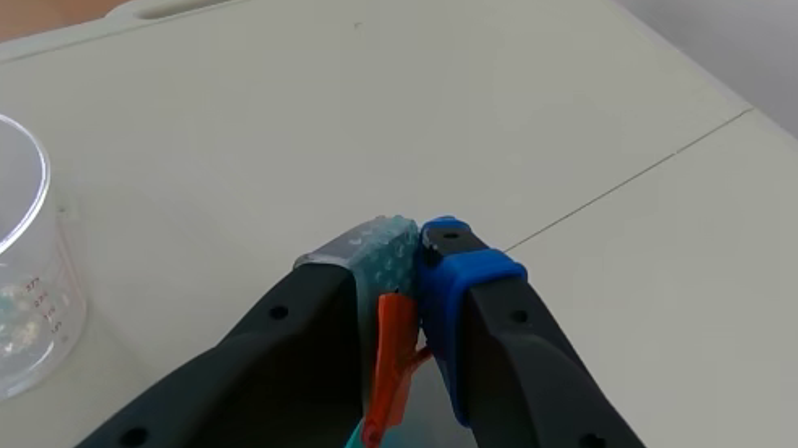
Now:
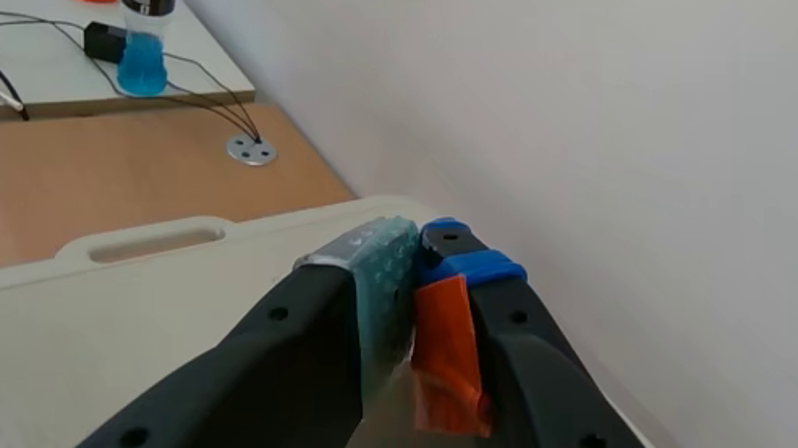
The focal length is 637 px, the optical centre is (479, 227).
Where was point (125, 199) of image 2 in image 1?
hidden
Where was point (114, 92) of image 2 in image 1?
out of view
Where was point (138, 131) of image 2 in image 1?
out of view
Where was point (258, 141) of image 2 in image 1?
out of view
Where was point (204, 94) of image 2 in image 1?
out of view
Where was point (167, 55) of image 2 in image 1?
out of view
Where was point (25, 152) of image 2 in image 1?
out of view
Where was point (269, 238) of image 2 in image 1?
out of view
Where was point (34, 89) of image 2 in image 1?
out of view
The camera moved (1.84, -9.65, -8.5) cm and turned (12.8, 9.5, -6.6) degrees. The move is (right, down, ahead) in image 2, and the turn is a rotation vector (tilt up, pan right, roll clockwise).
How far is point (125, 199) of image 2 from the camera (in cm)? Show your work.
Same point in image 1: hidden, so can't triangulate
Depth by eye ≈ 80.8 cm
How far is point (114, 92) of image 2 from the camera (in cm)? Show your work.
Same point in image 1: out of view, so can't triangulate
Depth by eye ≈ 92.5 cm
